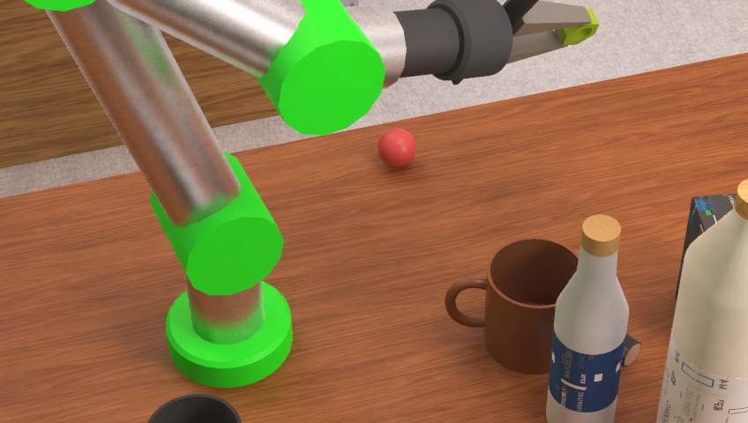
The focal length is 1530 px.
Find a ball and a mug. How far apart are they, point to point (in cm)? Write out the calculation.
Ball: at (396, 147), depth ≈ 156.6 cm
Mug: at (526, 283), depth ≈ 142.8 cm
Offset in the image plane ≈ 17.8 cm
Depth offset = 156.6 − 142.8 = 13.8 cm
Distance = √(offset in the image plane² + depth offset²) = √(17.8² + 13.8²) = 22.5 cm
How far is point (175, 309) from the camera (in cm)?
140.7
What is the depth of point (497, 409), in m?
1.36
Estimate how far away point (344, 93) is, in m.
1.15
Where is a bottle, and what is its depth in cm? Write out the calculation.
Pixel: (589, 331)
Edges: (555, 316), (626, 323)
Apparent size = √((626 − 555)² + (323 − 316)²) = 71 px
Actual size ≈ 5.8 cm
Distance = focal length × actual size ÷ apparent size = 1530 × 5.8 ÷ 71 = 125.0 cm
